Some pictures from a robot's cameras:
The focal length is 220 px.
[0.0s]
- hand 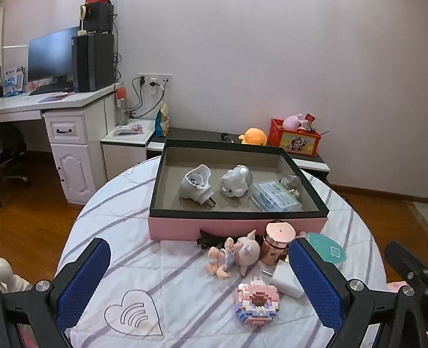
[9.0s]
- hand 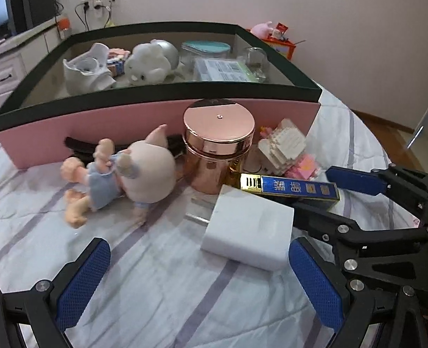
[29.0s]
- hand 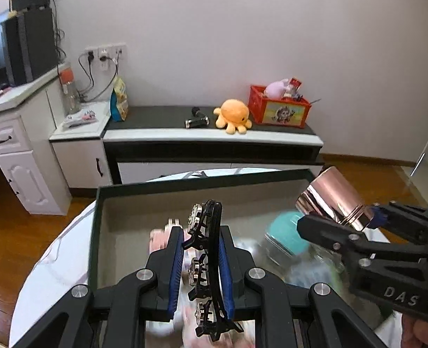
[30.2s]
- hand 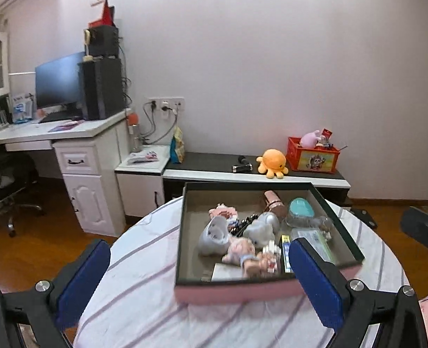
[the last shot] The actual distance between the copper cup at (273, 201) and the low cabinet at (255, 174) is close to 84.8cm.
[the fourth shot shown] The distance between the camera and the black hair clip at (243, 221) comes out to 37.2cm.
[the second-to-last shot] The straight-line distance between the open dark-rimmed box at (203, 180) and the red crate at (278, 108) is 101.5cm.
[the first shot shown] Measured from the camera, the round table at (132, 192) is 38.3cm away.
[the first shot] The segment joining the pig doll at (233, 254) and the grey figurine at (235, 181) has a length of 14.5cm.
